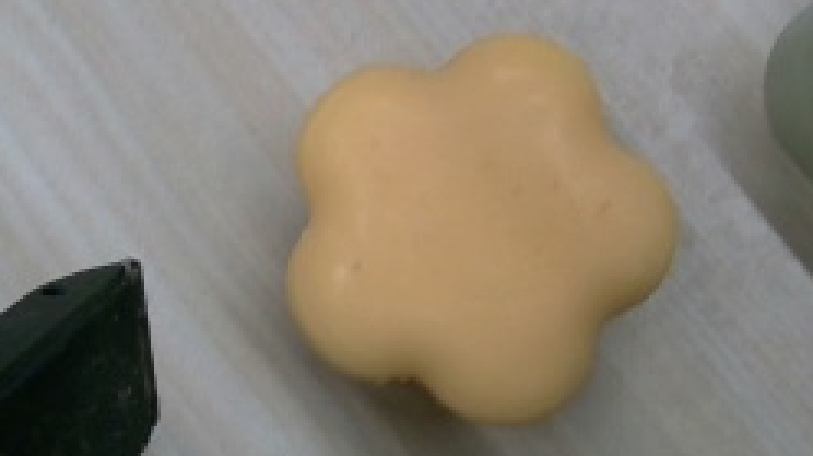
Q1. Teleop here, how wide is the orange flower-shaped soap so I can set the jaws? Tell me briefly.
A1. Best guess: 5.8 cm.

Q2. Depth to the orange flower-shaped soap, please. Answer in a sentence.
A2. Its depth is about 10.9 cm.

